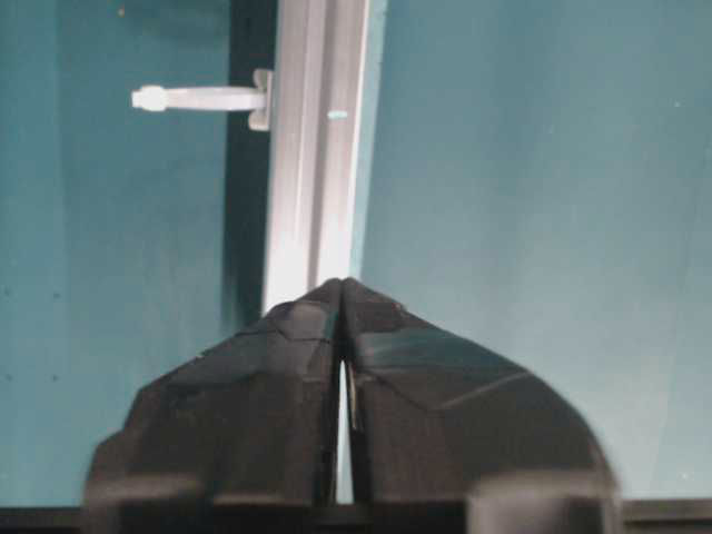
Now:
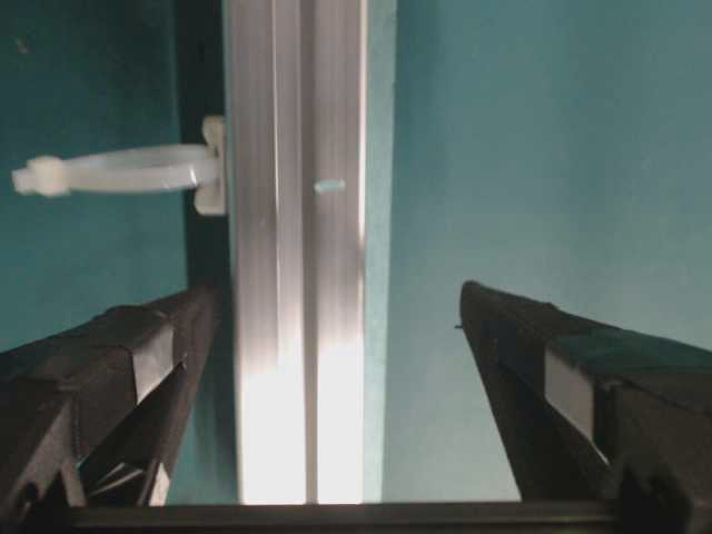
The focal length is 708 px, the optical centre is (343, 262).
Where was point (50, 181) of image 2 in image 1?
[154, 101]
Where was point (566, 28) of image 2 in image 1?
[500, 33]
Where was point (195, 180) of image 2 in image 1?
[249, 106]
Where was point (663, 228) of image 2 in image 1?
[560, 178]
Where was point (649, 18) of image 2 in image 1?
[556, 31]
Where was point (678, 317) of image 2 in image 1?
[568, 243]
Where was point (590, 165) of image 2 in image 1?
[511, 130]
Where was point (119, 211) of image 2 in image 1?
[180, 138]
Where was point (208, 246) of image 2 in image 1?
[241, 168]
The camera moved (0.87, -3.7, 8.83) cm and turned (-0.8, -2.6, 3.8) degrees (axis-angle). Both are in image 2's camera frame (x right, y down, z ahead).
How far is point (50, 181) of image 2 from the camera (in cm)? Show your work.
Match in image 1: (154, 101)
Lens distortion: small
Corrected for the turn = (154, 101) rotated by (0.8, 2.6, -3.8) degrees = (177, 104)
Parallax in x = 177 - 50 = 127 px
Pixels from centre = 177 - 343 = -166 px
Depth = (focal length * move right - pixels from centre * move ahead) / parallax = (708 * 0.87 - (-166) * 8.83) / 127 = (615.96 - (-1465.78)) / 127 = 2081.74 / 127 = 16.4 cm
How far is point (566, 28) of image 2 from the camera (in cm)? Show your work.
Match in image 1: (500, 33)
Lens distortion: small
Corrected for the turn = (500, 33) rotated by (0.8, 2.6, -3.8) degrees = (519, 8)
Parallax in x = 519 - 566 = -47 px
Pixels from centre = 519 - 343 = 176 px
Depth = (focal length * move right - pixels from centre * move ahead) / parallax = (708 * 0.87 - 176 * 8.83) / (-47) = (615.96 - 1554.08) / (-47) = -938.12 / (-47) = 20.0 cm
